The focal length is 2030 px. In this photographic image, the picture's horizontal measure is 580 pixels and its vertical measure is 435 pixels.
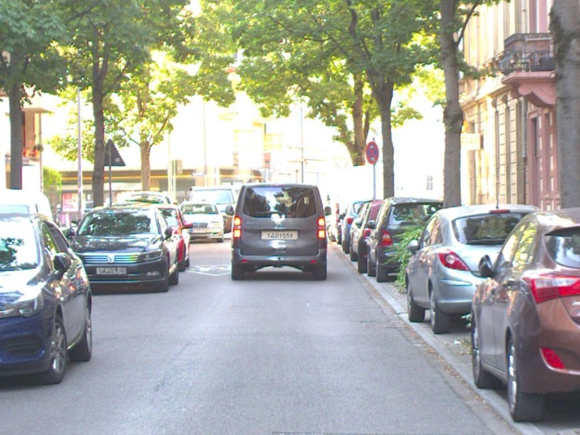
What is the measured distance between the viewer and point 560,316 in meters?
13.4

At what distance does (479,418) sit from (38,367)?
4143 millimetres

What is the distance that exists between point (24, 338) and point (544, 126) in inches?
1491

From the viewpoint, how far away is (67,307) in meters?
17.0

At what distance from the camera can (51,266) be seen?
17603mm

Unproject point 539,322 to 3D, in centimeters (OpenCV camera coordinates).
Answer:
(166, 70, 1346)

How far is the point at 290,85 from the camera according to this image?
69929 millimetres

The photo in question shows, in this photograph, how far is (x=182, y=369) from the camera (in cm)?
1856

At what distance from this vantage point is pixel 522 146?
2327 inches

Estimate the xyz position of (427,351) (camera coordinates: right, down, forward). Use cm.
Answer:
(142, 138, 2091)

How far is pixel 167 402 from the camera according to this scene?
15.5 m

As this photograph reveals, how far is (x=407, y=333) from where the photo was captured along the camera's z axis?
78.3 ft

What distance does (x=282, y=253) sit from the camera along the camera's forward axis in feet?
126

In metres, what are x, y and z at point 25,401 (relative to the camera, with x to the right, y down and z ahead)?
(-2.06, 1.43, 15.80)
